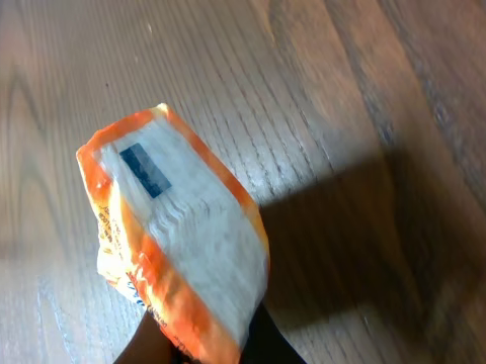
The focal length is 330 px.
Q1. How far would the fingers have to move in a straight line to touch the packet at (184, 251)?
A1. Roughly 3.8cm

